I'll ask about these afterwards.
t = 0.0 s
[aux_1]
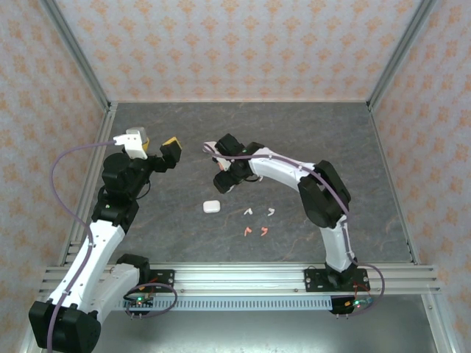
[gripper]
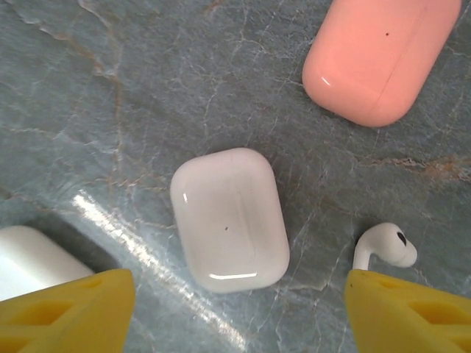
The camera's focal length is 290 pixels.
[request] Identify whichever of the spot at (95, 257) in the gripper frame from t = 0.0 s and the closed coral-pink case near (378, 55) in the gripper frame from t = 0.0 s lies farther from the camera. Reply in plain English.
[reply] The spot at (95, 257) in the gripper frame from t = 0.0 s sits farther back.
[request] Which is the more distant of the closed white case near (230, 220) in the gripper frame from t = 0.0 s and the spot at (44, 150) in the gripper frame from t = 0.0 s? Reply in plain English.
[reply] I'd go with the spot at (44, 150) in the gripper frame from t = 0.0 s.
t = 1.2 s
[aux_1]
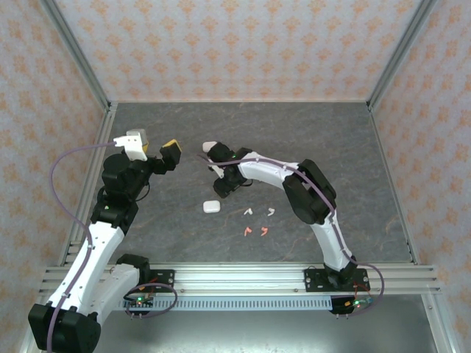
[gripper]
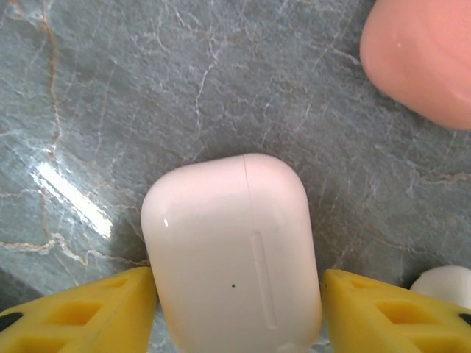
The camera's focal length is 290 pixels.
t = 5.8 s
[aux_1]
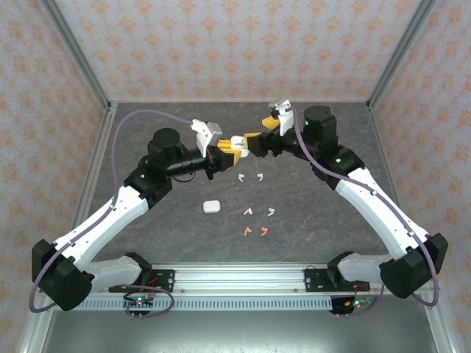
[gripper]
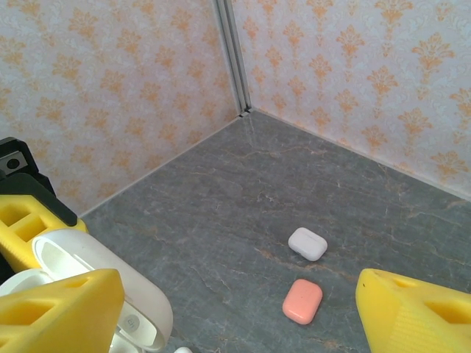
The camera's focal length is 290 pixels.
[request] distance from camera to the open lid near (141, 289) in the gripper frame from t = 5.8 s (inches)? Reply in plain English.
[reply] I'd estimate 3.9 inches.
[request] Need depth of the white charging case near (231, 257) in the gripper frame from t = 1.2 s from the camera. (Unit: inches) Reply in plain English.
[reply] Roughly 2.8 inches from the viewpoint.
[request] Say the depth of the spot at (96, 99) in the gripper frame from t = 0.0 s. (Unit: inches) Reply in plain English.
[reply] I'd say 5.3 inches.
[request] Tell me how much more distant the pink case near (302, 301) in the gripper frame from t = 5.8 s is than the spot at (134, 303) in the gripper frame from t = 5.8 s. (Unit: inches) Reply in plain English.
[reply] 12.0 inches behind.
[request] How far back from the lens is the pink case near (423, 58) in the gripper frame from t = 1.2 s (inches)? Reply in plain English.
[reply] The camera is 2.5 inches from the pink case near (423, 58) in the gripper frame from t = 1.2 s.
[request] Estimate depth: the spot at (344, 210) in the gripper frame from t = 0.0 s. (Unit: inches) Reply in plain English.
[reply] I'd estimate 5.1 inches.
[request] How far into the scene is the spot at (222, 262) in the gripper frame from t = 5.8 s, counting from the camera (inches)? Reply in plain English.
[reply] 19.6 inches or so.
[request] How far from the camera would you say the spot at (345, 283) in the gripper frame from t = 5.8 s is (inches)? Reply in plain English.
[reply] Depth: 16.8 inches.
